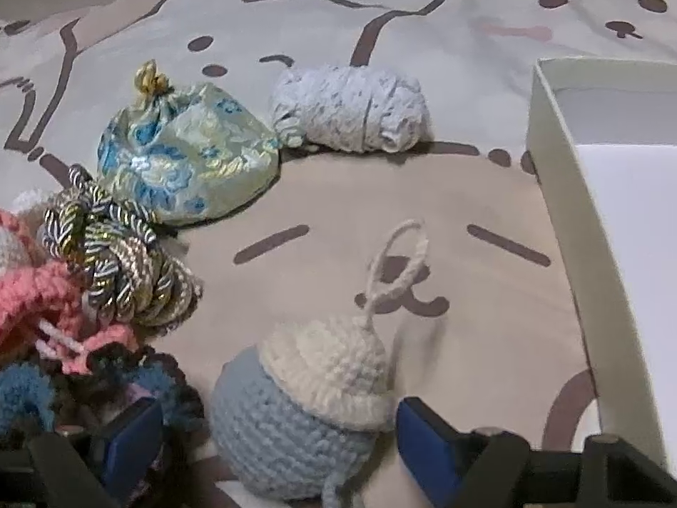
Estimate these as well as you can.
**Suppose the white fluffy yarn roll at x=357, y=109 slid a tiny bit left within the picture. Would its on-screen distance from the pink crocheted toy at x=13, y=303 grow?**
no

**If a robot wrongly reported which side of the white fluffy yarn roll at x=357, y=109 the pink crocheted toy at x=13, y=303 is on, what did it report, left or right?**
right

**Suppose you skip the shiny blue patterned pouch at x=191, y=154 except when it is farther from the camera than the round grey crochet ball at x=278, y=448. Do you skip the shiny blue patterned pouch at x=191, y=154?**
no

